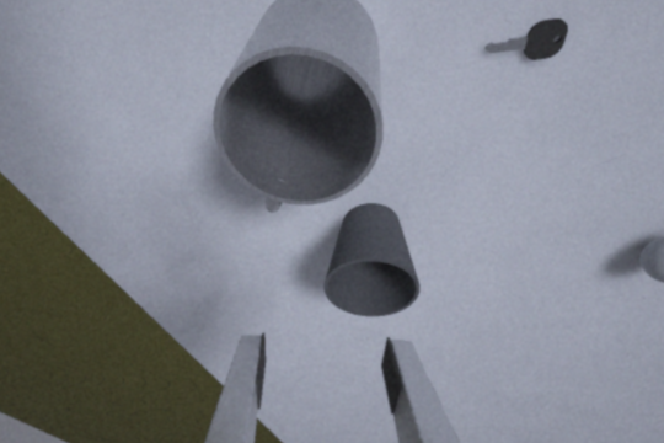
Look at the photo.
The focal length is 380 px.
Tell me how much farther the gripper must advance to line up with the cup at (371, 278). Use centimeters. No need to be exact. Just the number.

19

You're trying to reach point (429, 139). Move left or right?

right

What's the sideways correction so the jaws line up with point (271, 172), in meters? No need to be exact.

left 0.03

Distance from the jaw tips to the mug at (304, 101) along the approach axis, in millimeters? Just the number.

191

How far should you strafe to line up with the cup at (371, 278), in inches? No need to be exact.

right 2

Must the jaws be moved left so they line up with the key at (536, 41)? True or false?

False

